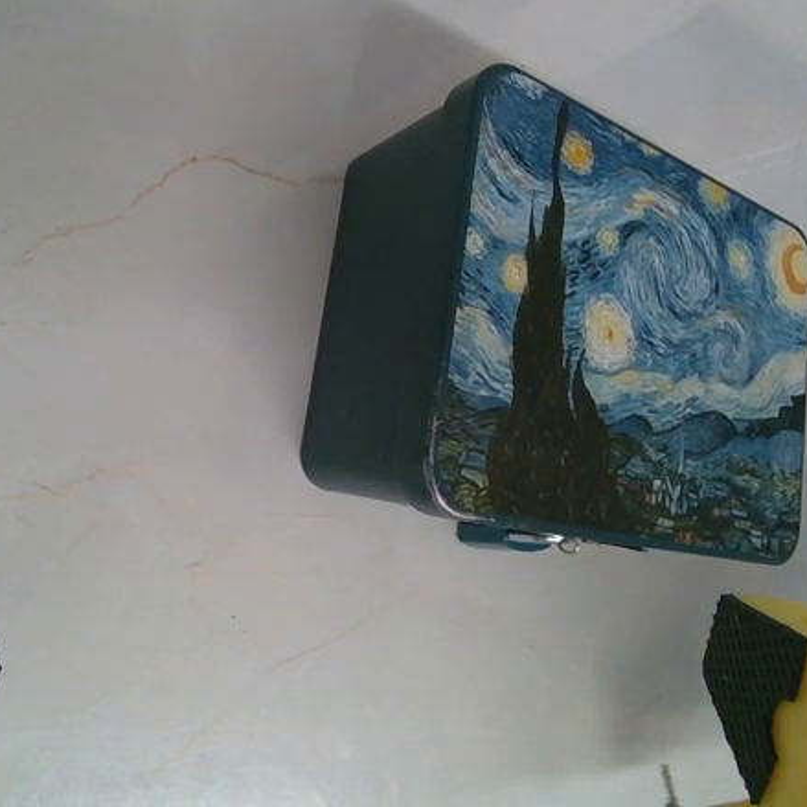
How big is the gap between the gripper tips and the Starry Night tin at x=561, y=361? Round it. Something like 0.14 metres.
